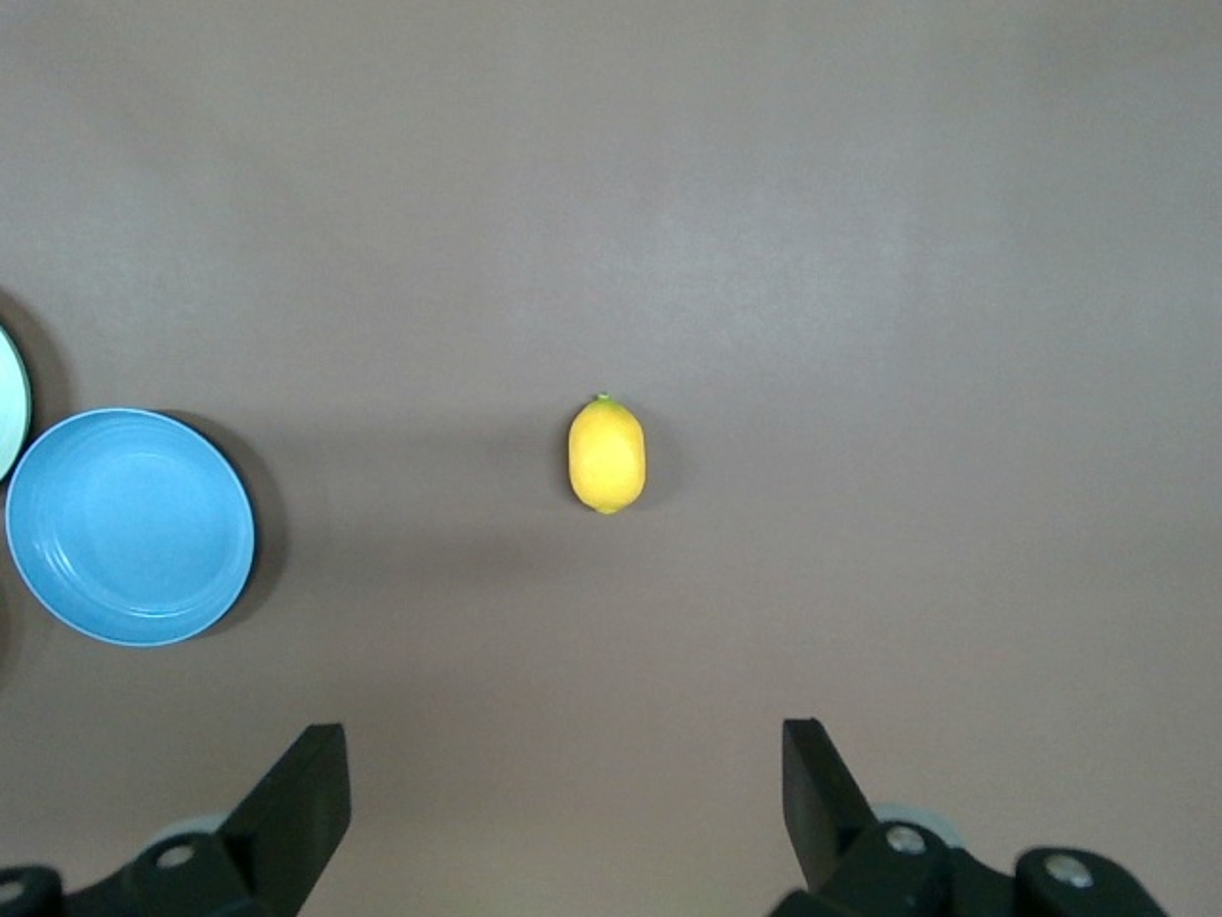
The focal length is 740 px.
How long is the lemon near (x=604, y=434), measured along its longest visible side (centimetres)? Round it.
9 centimetres
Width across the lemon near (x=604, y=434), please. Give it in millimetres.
56 millimetres
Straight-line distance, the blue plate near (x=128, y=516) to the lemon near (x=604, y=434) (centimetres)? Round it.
40 centimetres
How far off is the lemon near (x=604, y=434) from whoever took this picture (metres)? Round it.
0.55 metres
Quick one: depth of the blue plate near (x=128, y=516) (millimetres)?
605 millimetres
